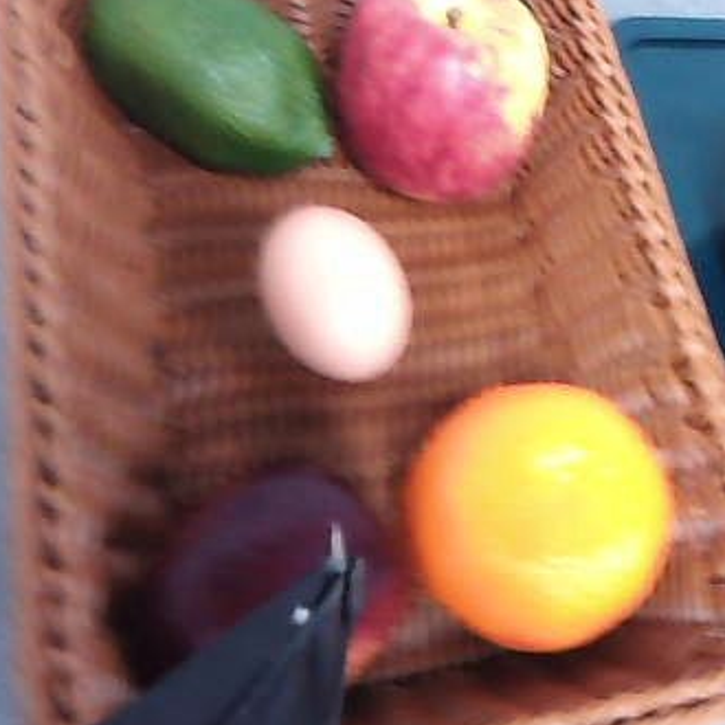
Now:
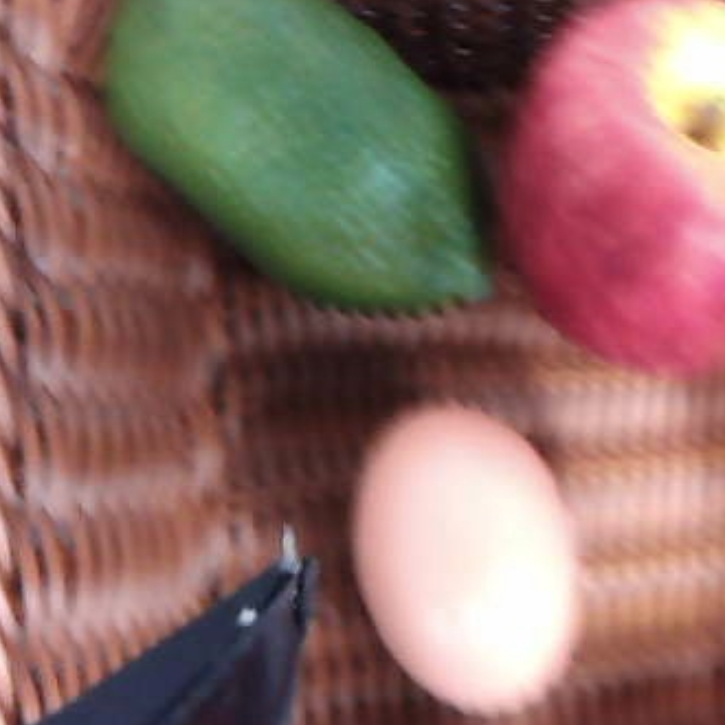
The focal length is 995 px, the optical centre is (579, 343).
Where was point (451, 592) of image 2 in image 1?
[332, 287]
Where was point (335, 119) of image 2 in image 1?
[234, 28]
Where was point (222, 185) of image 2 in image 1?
[167, 67]
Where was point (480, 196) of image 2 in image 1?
[322, 89]
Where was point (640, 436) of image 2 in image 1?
[437, 251]
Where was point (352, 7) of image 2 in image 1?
hidden
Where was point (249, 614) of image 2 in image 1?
on the gripper
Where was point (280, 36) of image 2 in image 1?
out of view
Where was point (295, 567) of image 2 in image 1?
on the gripper
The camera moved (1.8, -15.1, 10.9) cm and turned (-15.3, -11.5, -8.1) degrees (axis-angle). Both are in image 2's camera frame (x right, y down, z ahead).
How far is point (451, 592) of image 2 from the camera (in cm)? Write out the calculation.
Match in image 1: (332, 287)
Lens distortion: small
With the camera's turn undone = (332, 287) rotated by (15.3, 11.5, 8.1) degrees = (559, -6)
Disparity in y = -6 - 592 = -598 px
Pixels from centre = -6 - 343 = -349 px
Depth = (focal length * move down - pixels from centre * move ahead) / disparity = (995 * (-15.1) - (-349) * 10.9) / (-598) = (-15024.5 - (-3804.1)) / (-598) = -11220.4 / (-598) = 18.8 cm
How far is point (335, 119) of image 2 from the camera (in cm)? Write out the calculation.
Match in image 1: (234, 28)
Lens distortion: small
With the camera's turn undone = (234, 28) rotated by (15.3, 11.5, 8.1) degrees = (486, -314)
Disparity in y = -314 - 119 = -433 px
Pixels from centre = -314 - 343 = -657 px
Depth = (focal length * move down - pixels from centre * move ahead) / disparity = (995 * (-15.1) - (-657) * 10.9) / (-433) = (-15024.5 - (-7161.3)) / (-433) = -7863.2 / (-433) = 18.2 cm
